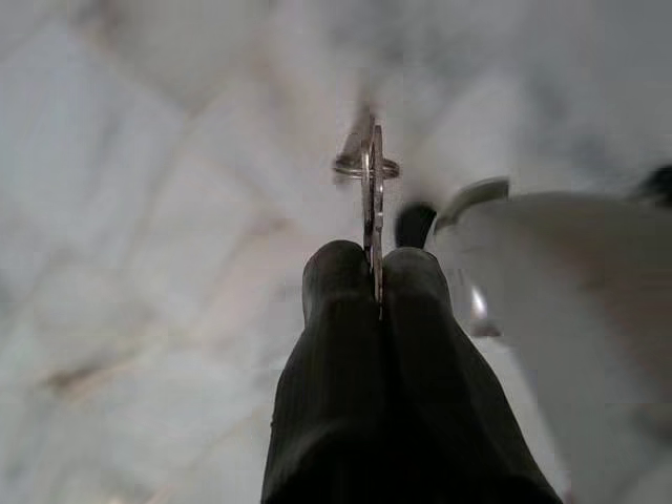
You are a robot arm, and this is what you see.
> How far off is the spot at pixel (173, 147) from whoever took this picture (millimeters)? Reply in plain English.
It's roughly 628 millimetres from the lens.
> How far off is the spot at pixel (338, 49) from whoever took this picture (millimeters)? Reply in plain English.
It's roughly 566 millimetres from the lens.
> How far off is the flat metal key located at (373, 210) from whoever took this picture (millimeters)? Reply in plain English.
It's roughly 102 millimetres from the lens.
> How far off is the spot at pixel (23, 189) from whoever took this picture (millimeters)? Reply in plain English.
It's roughly 751 millimetres from the lens.
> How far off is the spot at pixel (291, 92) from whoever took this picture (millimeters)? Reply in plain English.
It's roughly 586 millimetres from the lens.
